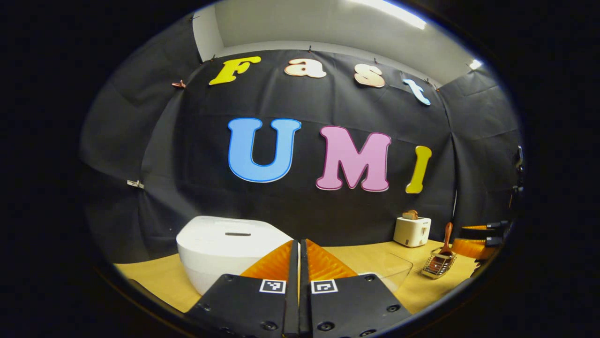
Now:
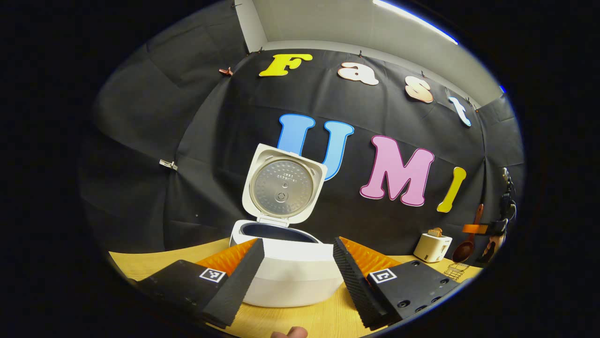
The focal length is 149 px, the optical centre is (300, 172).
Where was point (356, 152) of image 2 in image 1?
[307, 146]
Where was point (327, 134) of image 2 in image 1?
[275, 132]
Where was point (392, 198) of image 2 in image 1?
[351, 186]
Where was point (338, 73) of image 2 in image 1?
[285, 71]
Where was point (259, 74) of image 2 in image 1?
[209, 83]
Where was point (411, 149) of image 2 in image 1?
[364, 134]
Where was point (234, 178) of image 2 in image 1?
[196, 190]
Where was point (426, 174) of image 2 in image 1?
[385, 158]
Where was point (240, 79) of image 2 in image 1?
[192, 90]
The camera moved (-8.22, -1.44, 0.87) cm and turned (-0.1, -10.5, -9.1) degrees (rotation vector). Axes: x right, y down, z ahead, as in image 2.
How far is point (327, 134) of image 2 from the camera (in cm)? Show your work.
Same point in image 1: (275, 132)
Lens distortion: too large to triangulate
Estimated depth ≈ 62.6 cm
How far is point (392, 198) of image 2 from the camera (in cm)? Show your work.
Same point in image 1: (351, 186)
Lens distortion: too large to triangulate
Estimated depth ≈ 55.6 cm
